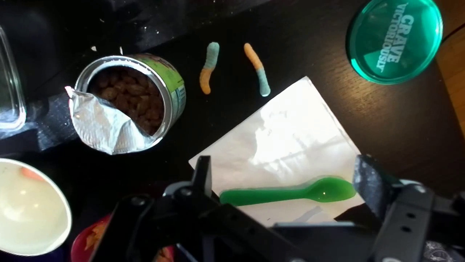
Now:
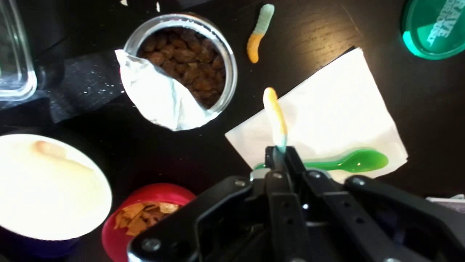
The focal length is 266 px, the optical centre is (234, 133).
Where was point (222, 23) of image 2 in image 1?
[177, 60]
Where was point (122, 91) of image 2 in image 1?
hidden
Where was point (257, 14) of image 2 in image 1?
[205, 51]
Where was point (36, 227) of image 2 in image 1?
[13, 243]
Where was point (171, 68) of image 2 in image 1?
[124, 100]
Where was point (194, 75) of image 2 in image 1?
[146, 106]
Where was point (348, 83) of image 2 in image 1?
[302, 110]
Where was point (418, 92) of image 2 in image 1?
[379, 118]
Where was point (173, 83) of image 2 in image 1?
[116, 113]
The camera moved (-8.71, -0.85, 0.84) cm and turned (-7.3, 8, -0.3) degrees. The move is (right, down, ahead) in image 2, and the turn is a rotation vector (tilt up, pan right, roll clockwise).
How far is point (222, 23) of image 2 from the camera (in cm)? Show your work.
Match in image 1: (177, 60)
Lens distortion: small
With the camera's turn undone = (177, 60) rotated by (7.3, -8, 0.3) degrees = (133, 18)
Disparity in x = 133 − 222 = -89 px
Pixels from centre = 133 − 234 = -101 px
Depth = (focal length × move right − pixels from centre × move ahead) / disparity = (266 × (-8.71) − (-101) × 0.84) / (-89) = (-2316.86 − (-84.84)) / (-89) = -2232.02 / (-89) = 25.1 cm
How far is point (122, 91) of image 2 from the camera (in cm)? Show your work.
Match in image 1: hidden, so can't triangulate
Estimated depth ≈ 26.7 cm
